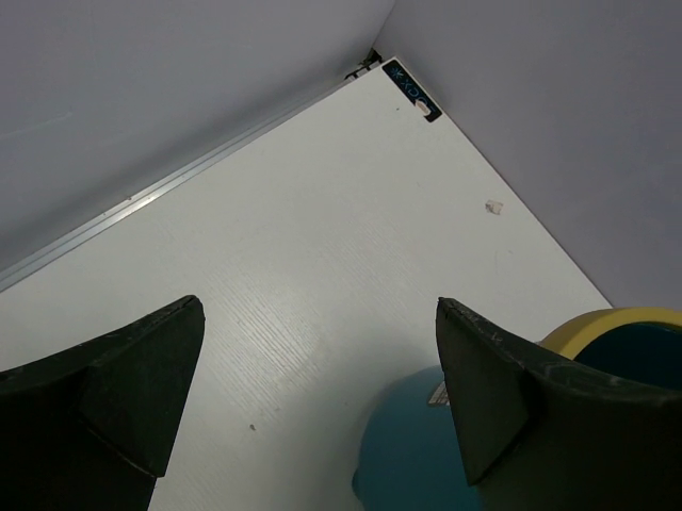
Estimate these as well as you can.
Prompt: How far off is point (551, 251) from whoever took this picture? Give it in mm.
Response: approx. 614 millimeters

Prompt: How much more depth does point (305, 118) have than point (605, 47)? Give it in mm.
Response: approx. 104 millimeters

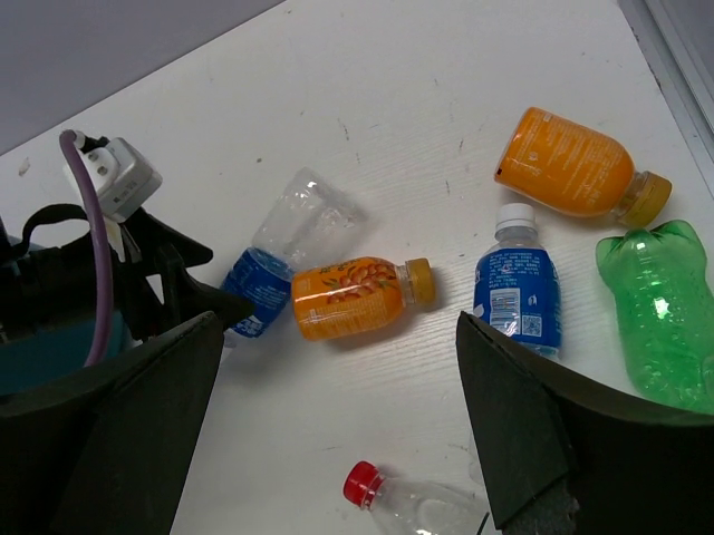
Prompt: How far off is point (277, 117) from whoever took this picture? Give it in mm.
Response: approx. 517 millimeters

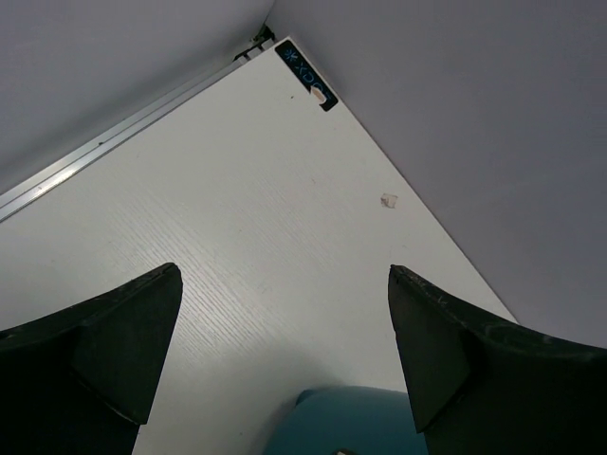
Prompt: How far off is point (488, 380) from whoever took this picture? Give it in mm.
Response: approx. 70 millimeters

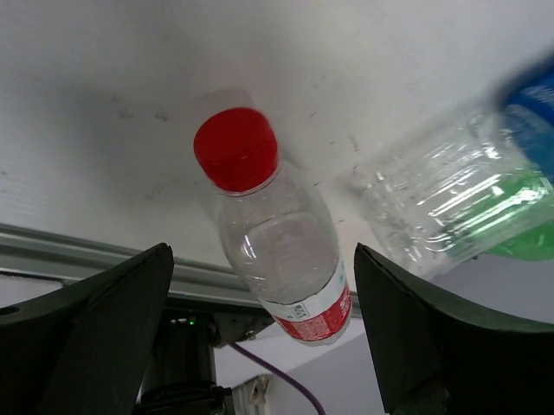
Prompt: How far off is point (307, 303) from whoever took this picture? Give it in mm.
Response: approx. 201 millimeters

